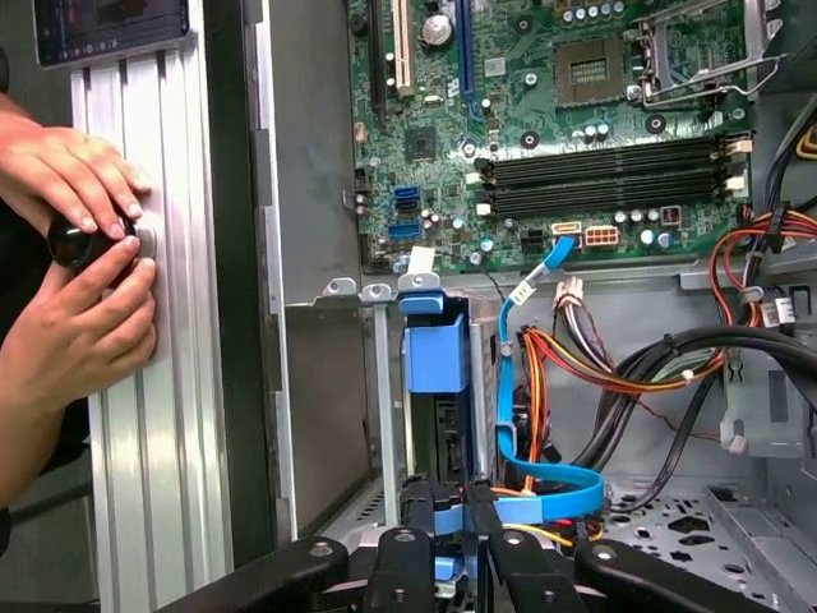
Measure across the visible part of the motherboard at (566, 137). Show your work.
Real size ≈ 24.2 cm
Endpoints: (354, 137), (749, 137)
Apparent size = 749 - 354 = 395 px
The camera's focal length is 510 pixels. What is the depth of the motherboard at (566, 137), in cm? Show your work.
Depth = focal length × real size / apparent size = 510 × 24.2 / 395 = 31.2 cm
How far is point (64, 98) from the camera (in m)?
0.463
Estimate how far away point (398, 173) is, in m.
0.349
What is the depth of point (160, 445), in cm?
42.6
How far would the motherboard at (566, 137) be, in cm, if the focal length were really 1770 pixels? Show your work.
Depth = focal length × real size / apparent size = 1770 × 24.2 / 395 = 108.4 cm
